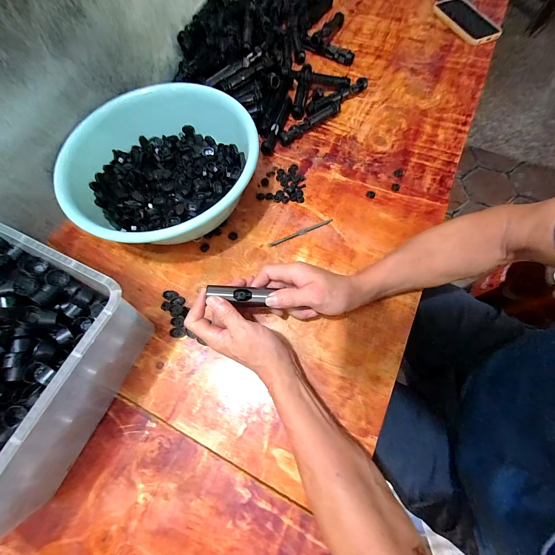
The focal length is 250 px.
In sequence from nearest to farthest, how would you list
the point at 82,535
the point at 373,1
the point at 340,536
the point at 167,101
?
the point at 340,536
the point at 82,535
the point at 167,101
the point at 373,1

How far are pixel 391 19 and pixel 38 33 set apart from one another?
2.370ft

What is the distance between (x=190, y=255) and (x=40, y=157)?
0.27 m

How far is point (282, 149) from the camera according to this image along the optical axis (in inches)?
19.81

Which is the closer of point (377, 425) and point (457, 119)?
point (377, 425)

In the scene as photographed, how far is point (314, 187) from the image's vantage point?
46.3 centimetres

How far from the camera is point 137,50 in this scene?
0.48 m

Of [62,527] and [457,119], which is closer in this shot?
[62,527]

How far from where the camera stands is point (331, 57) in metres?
0.58

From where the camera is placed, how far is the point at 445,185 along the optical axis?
0.45m

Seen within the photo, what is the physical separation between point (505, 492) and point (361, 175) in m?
0.46

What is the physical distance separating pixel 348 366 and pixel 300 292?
13.3cm

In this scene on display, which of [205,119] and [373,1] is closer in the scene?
[205,119]

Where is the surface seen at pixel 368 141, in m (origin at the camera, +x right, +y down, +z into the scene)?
(0.178, -0.267, 0.499)

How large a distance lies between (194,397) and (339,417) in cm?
19.5

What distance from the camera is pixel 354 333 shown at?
1.196 feet

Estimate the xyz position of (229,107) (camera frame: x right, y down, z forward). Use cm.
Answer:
(-8.1, -28.6, 42.7)

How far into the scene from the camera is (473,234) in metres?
0.34

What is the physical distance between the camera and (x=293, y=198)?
455mm

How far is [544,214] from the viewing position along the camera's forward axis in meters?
0.29

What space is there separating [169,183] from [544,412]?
0.58m

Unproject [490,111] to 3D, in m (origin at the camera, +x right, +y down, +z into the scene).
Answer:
(1.129, -0.876, 1.346)

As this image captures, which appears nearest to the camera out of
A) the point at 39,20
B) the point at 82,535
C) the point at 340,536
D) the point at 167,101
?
the point at 340,536
